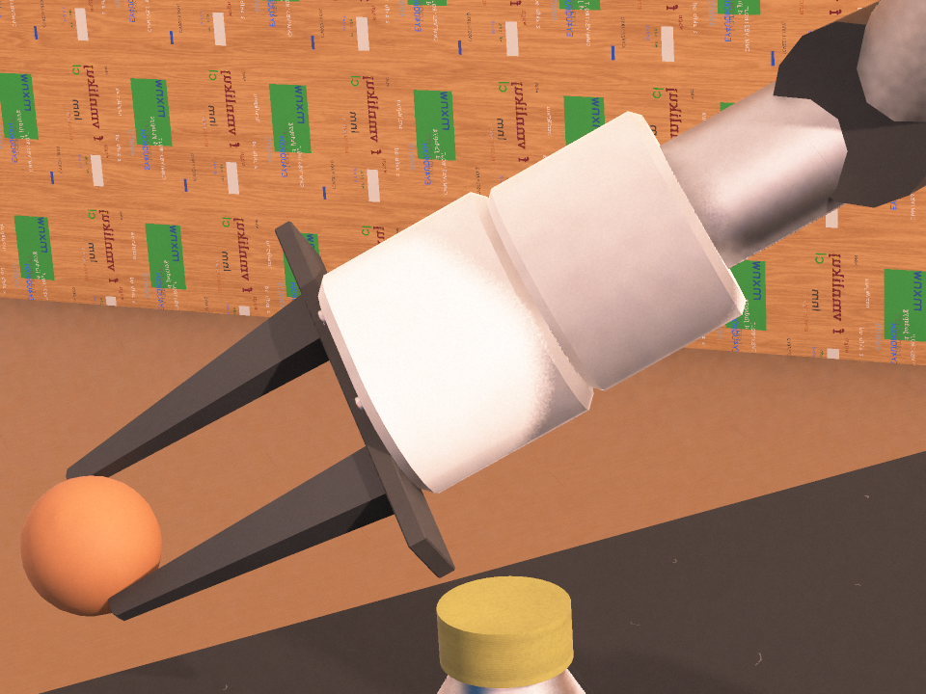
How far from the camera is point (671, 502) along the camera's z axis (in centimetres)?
299.4

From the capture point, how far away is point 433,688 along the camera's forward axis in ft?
2.998

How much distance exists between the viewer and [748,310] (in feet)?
11.163

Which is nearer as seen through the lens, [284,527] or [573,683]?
[573,683]

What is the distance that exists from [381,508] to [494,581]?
0.184 meters

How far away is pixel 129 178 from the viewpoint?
3654 millimetres

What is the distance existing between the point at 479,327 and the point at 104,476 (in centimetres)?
13.8

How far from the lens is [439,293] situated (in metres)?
0.792

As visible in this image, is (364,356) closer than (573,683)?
No

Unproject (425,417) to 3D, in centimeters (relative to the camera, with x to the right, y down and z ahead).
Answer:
(-1.1, 2.0, 78.4)

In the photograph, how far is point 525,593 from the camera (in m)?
0.610

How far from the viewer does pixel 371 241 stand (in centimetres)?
355.7

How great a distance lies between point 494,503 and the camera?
9.904 feet

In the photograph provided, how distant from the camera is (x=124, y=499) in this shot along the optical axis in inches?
32.28

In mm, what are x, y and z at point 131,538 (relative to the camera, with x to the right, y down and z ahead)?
(-99, 57, 815)

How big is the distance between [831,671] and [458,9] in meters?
2.550

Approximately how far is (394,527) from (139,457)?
213.8 cm

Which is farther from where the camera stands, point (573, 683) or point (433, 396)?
point (433, 396)

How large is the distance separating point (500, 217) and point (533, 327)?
0.035 metres

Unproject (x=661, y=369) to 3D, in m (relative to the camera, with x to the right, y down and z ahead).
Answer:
(0.246, 0.028, 3.382)

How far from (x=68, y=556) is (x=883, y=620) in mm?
297
